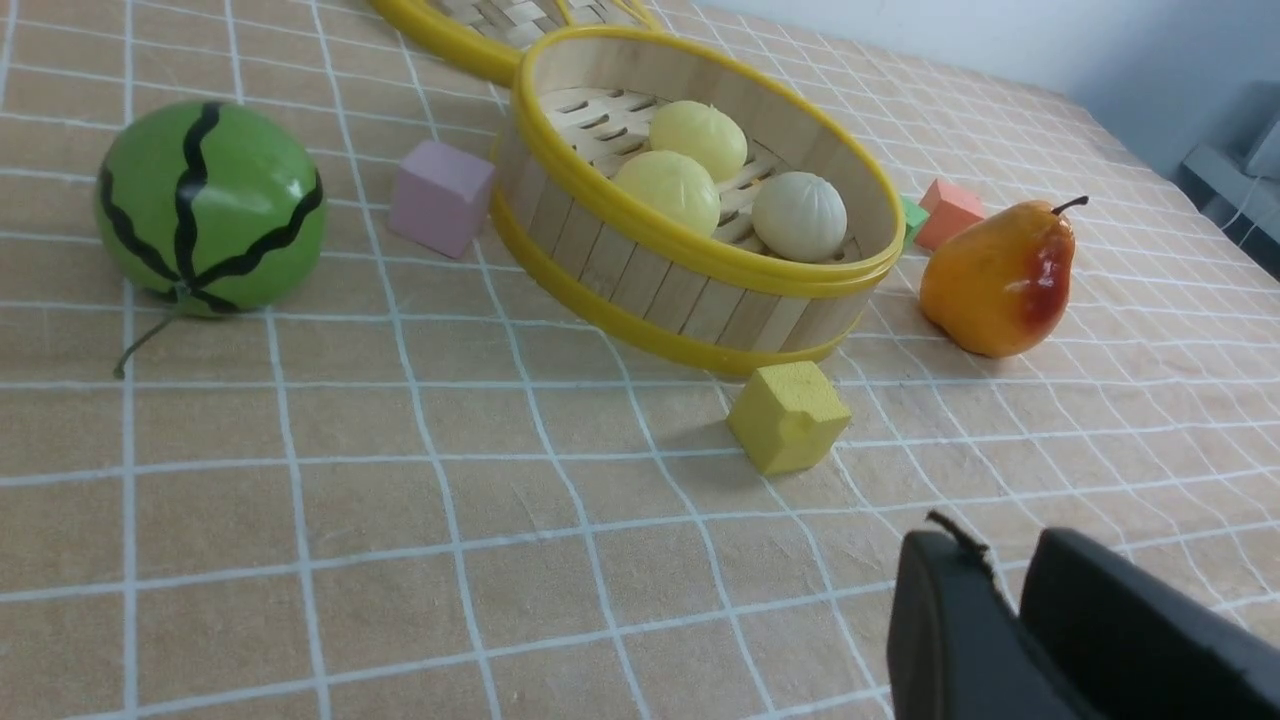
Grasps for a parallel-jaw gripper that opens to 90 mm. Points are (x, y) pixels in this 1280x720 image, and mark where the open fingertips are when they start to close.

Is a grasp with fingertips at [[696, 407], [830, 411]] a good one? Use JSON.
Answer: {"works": true}

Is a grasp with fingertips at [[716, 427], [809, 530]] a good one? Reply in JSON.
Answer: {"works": false, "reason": "slips"}

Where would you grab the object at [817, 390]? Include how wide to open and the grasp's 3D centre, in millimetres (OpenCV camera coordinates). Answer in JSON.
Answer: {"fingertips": [[731, 386], [817, 481]], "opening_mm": 60, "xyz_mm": [58, 28, 409]}

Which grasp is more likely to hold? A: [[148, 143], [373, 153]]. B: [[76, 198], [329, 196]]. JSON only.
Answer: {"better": "B", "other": "slips"}

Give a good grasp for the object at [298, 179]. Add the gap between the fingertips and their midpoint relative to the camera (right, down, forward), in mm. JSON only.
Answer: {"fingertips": [[71, 192], [341, 206]], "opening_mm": 88, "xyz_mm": [-154, -62, 325]}

